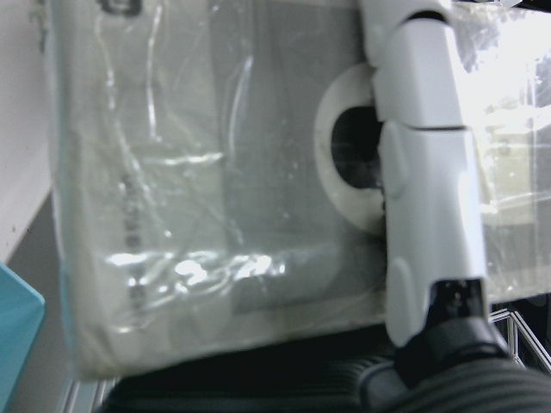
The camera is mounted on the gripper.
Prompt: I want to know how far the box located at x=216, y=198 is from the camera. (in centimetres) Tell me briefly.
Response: About 12.6cm from the camera.

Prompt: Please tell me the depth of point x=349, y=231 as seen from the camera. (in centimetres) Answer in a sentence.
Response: The depth is 13.7cm.

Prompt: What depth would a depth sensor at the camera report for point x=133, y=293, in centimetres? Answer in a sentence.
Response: The depth is 11.3cm.

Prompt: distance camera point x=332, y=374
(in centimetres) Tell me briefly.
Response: Somewhere near 9.1cm.

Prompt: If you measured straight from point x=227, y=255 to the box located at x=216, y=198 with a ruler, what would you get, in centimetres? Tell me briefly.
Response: Just about 1.8cm.

